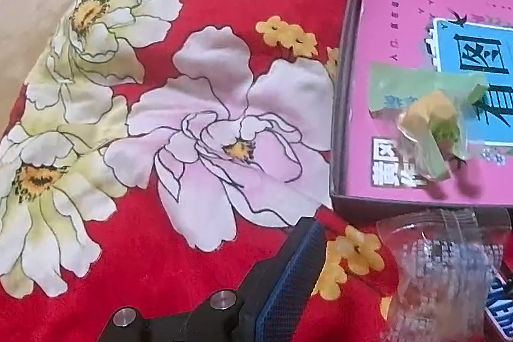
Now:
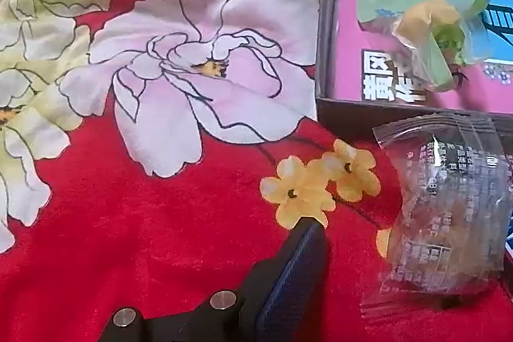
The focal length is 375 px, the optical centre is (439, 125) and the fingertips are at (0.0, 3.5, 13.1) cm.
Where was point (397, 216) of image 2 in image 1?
[395, 292]
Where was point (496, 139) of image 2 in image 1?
[477, 232]
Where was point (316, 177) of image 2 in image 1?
[331, 256]
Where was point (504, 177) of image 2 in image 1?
[482, 264]
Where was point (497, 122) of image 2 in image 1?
[480, 216]
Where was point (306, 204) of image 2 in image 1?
[323, 277]
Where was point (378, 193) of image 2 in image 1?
[382, 268]
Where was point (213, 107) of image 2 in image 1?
[244, 193]
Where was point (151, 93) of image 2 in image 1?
[190, 177]
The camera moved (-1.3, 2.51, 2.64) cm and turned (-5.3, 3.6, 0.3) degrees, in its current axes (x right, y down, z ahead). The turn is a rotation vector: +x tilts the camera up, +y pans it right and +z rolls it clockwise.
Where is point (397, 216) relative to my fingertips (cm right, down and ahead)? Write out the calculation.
In image 1: (395, 292)
Lens distortion: too large to triangulate
Depth by eye ≈ 11.9 cm
Right of the camera = (x − centre x) × depth ÷ focal length = (397 − 439) × 11.9 ÷ 375 = -1.3 cm
Down from the camera = (y − centre y) × depth ÷ focal length = (216 − 125) × 11.9 ÷ 375 = 2.9 cm
From the fingertips = (right, down, depth) − fingertips = (-1.3, 2.9, 11.9) − (0.0, 3.5, 13.1) = (-1.3, -0.6, -1.2) cm
Is that point where the fingertips would close? yes
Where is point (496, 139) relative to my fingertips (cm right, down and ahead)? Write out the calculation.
In image 1: (477, 232)
Lens distortion: small
Without the rotation = (477, 232) rotated by (5.3, -3.6, -0.3) degrees = (453, 195)
Disparity in y = 195 − 139 = 56 px
Pixels from centre = 195 − 125 = 70 px
Depth = (focal length × move down − pixels from centre × move ahead) ÷ disparity = (375 × 2.51 − 70 × 2.64) ÷ 56 = (941.25 − 184.8) ÷ 56 = 756.45 ÷ 56 = 13.5 cm
Right of the camera = (x − centre x) × depth ÷ focal length = (496 − 439) × 13.5 ÷ 375 = 2.1 cm
Down from the camera = (y − centre y) × depth ÷ focal length = (139 − 125) × 13.5 ÷ 375 = 0.5 cm
From the fingertips = (right, down, depth) − fingertips = (2.1, 0.5, 13.5) − (0.0, 3.5, 13.1) = (2.1, -3.0, 0.4) cm
Is that point where the fingertips would close? no
